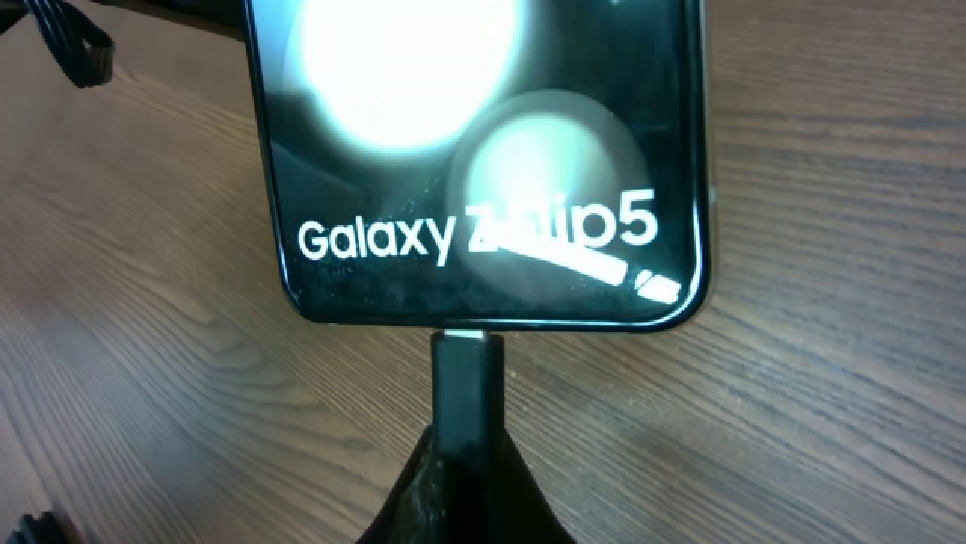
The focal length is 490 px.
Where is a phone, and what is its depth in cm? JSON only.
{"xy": [485, 130], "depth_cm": 6.7}
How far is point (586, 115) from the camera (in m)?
0.062
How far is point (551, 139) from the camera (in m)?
0.064
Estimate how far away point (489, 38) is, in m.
0.065
